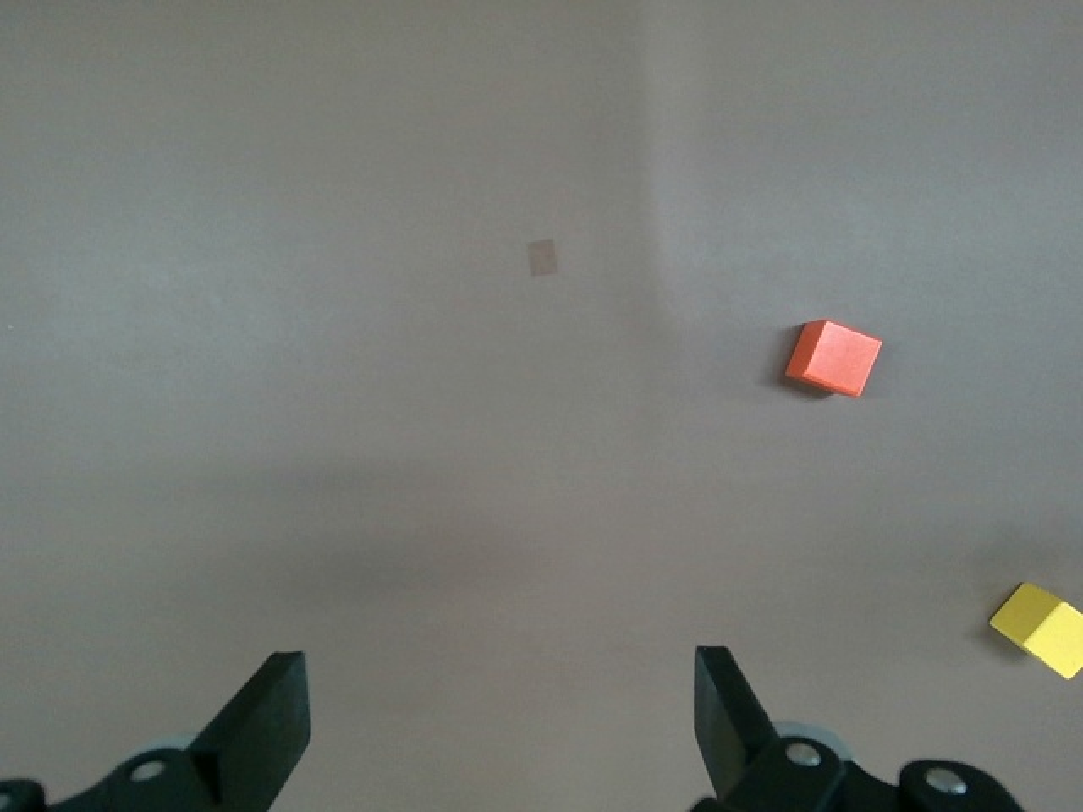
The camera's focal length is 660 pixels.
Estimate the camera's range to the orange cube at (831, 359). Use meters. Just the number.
0.526
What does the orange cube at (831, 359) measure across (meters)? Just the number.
0.063
